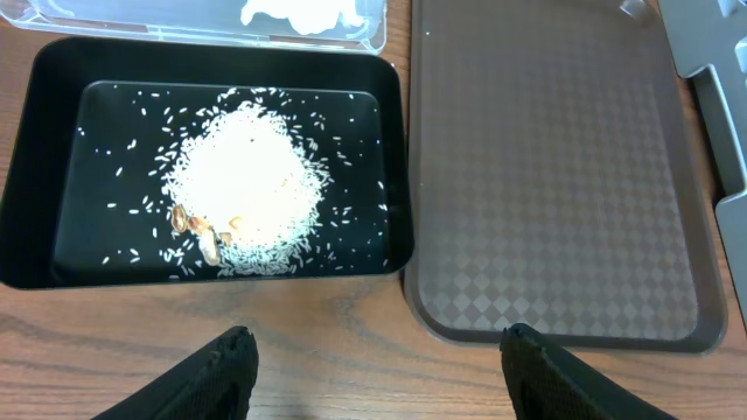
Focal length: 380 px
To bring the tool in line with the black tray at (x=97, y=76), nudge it left.
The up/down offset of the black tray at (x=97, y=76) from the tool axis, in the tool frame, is 3.5 centimeters up.
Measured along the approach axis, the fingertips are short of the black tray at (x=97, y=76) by 25.7 centimeters.
